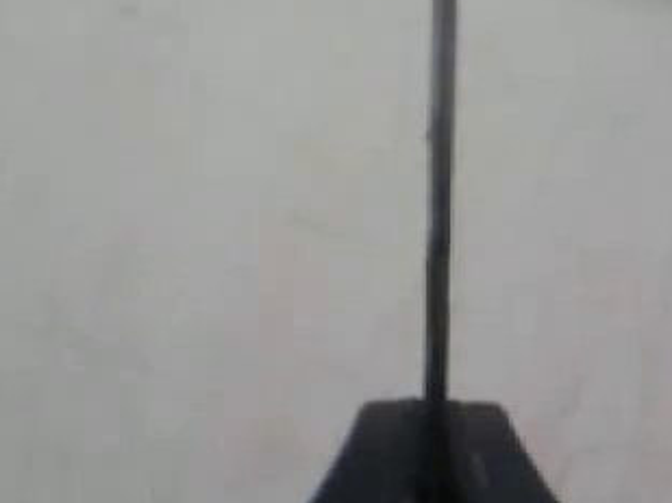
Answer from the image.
From the viewpoint of this photo, the spot at pixel column 355, row 170 is twenty-one centimetres away.
Seen from the camera, the spot at pixel column 514, row 345 lies at a depth of twenty-two centimetres.
The depth at the spot at pixel column 146, row 223 is twenty-two centimetres.
The spot at pixel column 562, row 255 sits twenty-one centimetres from the camera.
A straight line from the spot at pixel column 468, row 18 to the spot at pixel column 514, row 345 would be seven centimetres long.
The segment joining the spot at pixel column 355, row 170 and the spot at pixel column 333, row 436 has a length of five centimetres.
